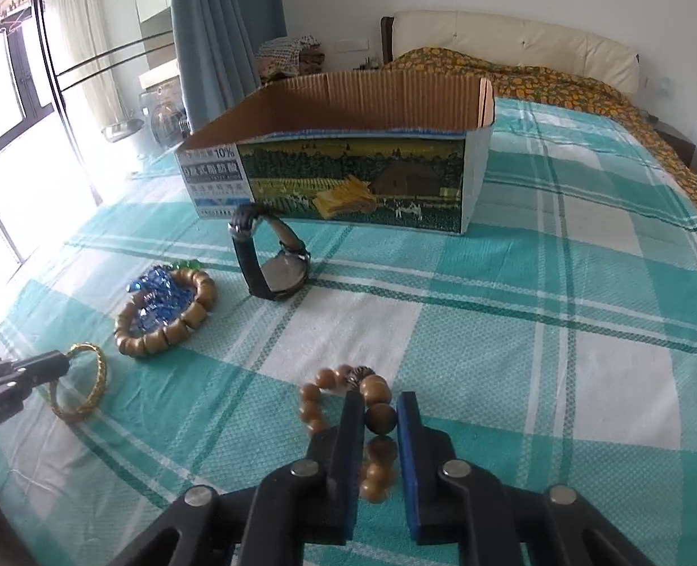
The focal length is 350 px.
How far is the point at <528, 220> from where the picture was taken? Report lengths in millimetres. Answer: About 267 millimetres.
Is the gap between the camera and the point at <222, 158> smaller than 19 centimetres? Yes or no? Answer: No.
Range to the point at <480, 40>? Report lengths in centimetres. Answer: About 166.4 centimetres.
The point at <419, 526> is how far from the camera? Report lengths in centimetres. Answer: About 5.6 centimetres.
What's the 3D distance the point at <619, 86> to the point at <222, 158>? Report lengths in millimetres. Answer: About 2472 millimetres.
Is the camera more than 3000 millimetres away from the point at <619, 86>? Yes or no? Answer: No.
